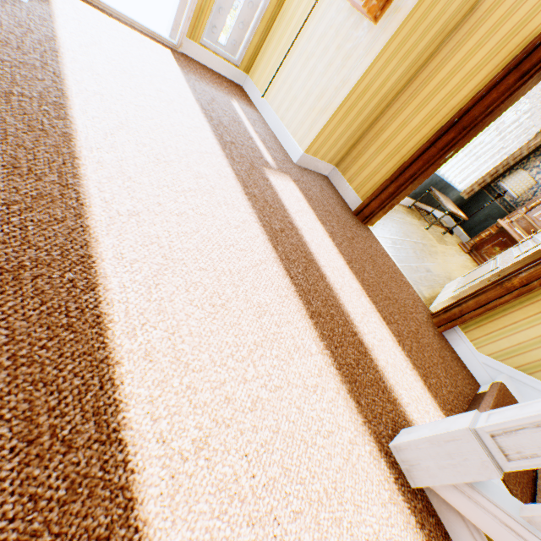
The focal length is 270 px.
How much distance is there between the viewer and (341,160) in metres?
3.55

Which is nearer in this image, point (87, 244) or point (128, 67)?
point (87, 244)

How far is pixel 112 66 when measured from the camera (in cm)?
212

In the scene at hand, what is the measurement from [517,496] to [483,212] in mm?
7526

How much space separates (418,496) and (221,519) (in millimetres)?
1078

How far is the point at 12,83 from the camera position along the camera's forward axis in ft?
4.68

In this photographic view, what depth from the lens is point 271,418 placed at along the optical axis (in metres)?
1.15

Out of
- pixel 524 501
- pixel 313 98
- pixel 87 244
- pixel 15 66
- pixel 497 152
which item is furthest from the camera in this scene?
pixel 497 152

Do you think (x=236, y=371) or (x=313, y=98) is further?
(x=313, y=98)

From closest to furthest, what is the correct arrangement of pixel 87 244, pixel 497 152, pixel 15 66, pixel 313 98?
pixel 87 244
pixel 15 66
pixel 313 98
pixel 497 152

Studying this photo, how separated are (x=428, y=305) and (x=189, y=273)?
8.96 ft

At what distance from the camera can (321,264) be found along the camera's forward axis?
218 centimetres

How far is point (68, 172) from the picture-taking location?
1.30 metres

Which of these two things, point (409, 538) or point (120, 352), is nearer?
point (120, 352)

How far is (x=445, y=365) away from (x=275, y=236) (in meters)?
1.88

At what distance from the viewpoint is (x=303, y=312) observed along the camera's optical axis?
1689 mm

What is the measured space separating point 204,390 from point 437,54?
3.70 metres

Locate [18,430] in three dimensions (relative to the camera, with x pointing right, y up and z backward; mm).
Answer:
(-670, -425, -718)

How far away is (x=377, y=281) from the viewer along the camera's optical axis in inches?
103

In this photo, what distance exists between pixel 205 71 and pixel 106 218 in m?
3.08

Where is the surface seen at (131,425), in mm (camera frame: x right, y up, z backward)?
(-443, -494, -862)

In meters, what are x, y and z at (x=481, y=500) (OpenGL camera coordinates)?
(0.92, -1.01, -1.18)

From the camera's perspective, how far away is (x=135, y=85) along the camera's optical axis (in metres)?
2.16
